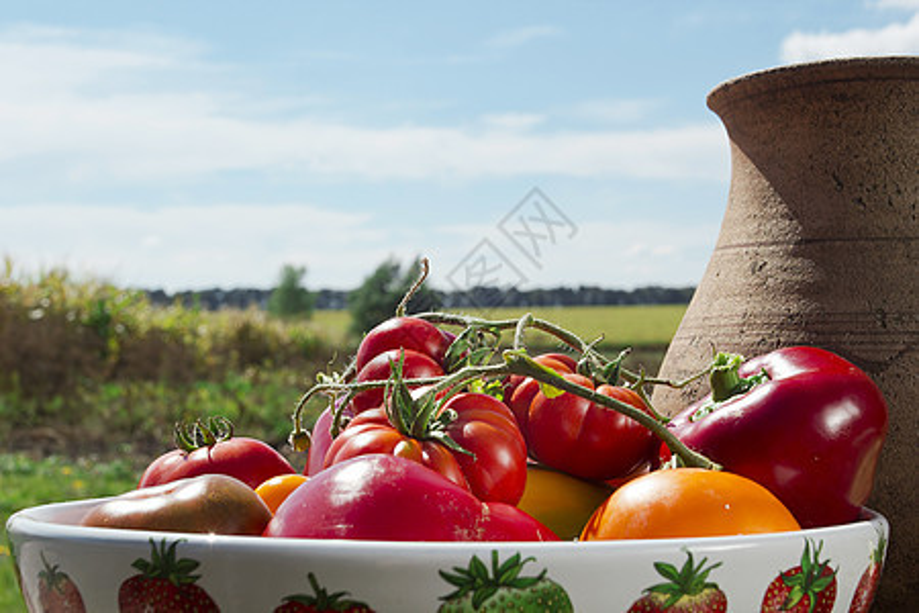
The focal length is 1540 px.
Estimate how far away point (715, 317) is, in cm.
68.3
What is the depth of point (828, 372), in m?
0.547
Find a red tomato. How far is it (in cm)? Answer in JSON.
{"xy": [395, 507], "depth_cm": 44.4}
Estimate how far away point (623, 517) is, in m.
0.479
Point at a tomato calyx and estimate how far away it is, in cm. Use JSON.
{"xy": [419, 411], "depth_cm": 50.3}
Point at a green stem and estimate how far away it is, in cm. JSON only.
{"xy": [609, 403], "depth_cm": 50.7}
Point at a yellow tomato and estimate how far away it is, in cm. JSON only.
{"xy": [689, 507], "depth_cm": 47.4}
